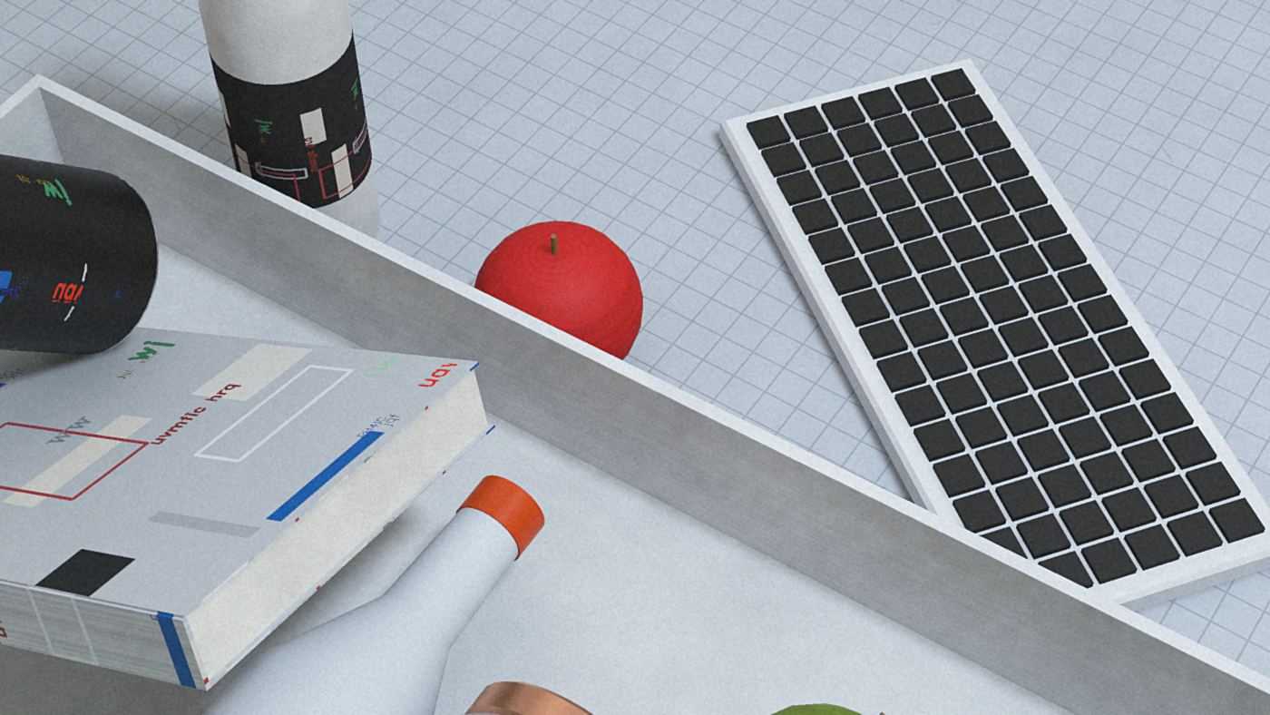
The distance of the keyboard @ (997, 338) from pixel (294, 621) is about 31.7 centimeters.
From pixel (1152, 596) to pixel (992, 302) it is 15.3 centimeters.
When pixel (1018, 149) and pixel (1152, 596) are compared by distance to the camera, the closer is pixel (1152, 596).
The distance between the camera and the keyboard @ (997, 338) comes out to 85.2 centimeters.
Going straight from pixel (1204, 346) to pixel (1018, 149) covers 12.9 centimeters.
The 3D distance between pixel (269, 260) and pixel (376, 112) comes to 13.2 centimeters.
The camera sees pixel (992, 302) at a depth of 86.5 centimeters.
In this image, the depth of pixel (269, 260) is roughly 86.2 centimeters.
